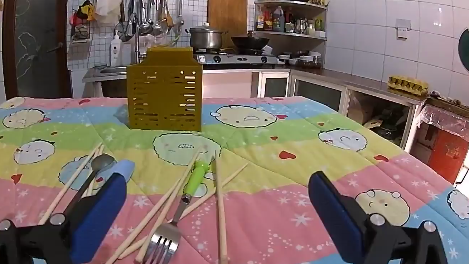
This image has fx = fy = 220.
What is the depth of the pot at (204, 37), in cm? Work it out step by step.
True size ≈ 17.5 cm
Edge pixels: (205, 49), (206, 25)
Size in pixels = √((206 - 205)² + (49 - 25)²) = 24 px
Distance from the camera = focal length · true size / size in pixels = 220 · 17.5 / 24 = 160.4 cm
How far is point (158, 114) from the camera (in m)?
0.429
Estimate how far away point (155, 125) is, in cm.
43.4
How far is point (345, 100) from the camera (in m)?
1.308
